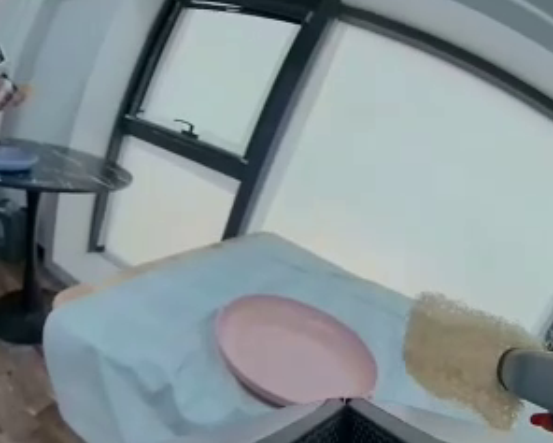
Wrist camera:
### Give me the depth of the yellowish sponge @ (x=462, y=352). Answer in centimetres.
About 12.5 centimetres

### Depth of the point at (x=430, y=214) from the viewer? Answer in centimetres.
About 109.1 centimetres

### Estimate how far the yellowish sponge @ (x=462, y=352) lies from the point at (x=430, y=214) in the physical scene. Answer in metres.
About 1.119 metres

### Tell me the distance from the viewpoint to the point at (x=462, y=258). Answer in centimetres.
About 104.7 centimetres

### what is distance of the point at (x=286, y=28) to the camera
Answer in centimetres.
About 125.7 centimetres

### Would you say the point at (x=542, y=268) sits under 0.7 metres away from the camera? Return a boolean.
False

